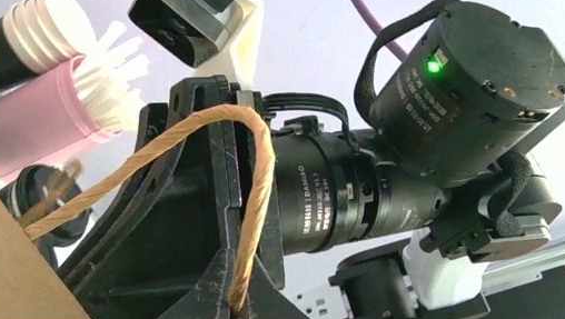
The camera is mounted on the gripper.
point (318, 191) observed depth: 209 mm
point (182, 272) observed depth: 180 mm
point (543, 199) observed depth: 262 mm
point (525, 45) observed depth: 196 mm
point (512, 207) observed depth: 257 mm
point (473, 159) observed depth: 203 mm
point (423, 138) depth from viewpoint: 201 mm
